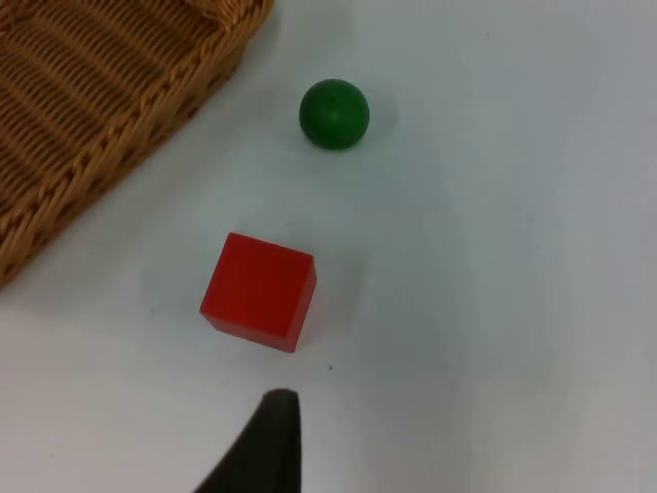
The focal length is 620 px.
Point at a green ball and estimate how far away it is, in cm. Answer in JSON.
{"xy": [334, 112], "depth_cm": 38.4}
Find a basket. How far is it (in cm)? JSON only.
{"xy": [104, 77], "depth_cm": 41.8}
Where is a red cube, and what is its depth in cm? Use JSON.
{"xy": [259, 295], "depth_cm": 33.5}
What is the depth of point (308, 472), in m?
0.352
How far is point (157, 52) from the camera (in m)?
0.425
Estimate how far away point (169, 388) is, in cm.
36.8
